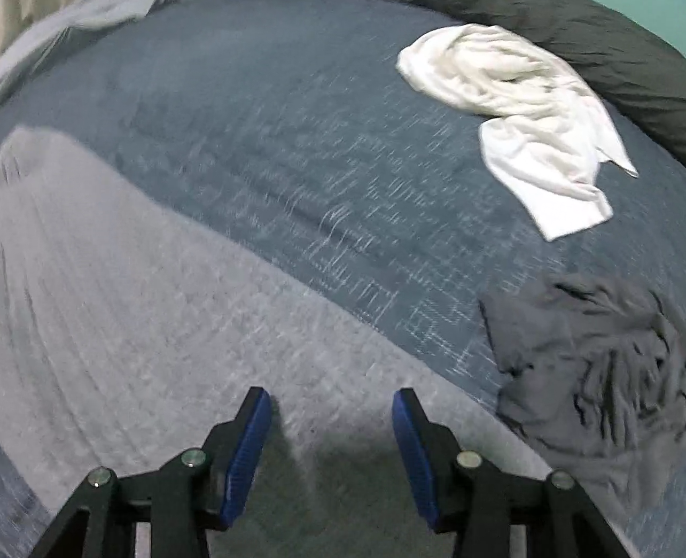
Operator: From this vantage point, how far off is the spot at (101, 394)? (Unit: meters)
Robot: ~0.122 m
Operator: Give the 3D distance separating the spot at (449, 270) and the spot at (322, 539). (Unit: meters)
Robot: ~0.159 m
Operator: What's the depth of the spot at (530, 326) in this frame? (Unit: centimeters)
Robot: ~16.4 cm
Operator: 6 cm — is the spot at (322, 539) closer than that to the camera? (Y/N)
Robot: N
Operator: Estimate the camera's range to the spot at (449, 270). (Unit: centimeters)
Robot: ~19.3 cm
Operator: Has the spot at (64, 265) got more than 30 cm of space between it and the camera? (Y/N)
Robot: N
